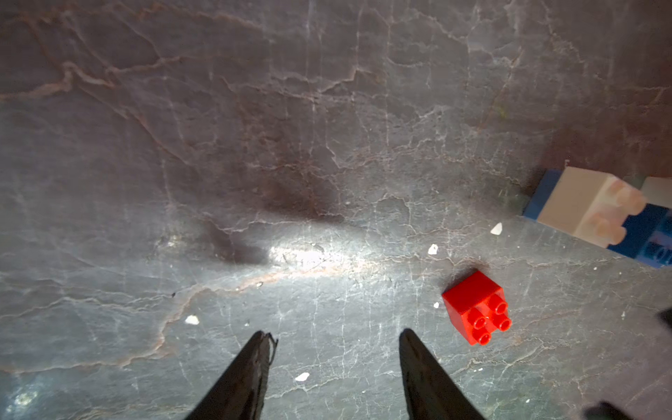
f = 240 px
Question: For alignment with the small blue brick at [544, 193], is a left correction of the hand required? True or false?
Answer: false

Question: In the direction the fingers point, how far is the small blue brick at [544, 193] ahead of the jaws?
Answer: about 7.3 centimetres

